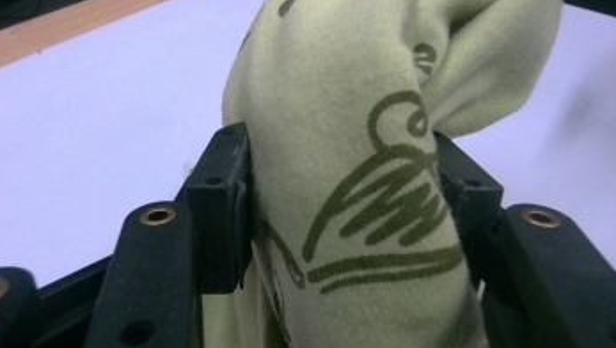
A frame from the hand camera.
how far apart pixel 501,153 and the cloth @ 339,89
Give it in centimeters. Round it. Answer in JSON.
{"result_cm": 23}
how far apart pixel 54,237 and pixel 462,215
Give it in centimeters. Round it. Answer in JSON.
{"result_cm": 21}
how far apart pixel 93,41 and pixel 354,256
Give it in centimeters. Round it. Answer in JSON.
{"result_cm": 37}
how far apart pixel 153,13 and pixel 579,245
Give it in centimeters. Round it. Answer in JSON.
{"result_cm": 42}
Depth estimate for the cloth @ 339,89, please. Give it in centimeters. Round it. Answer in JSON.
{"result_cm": 7}
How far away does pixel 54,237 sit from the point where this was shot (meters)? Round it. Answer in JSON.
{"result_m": 0.20}
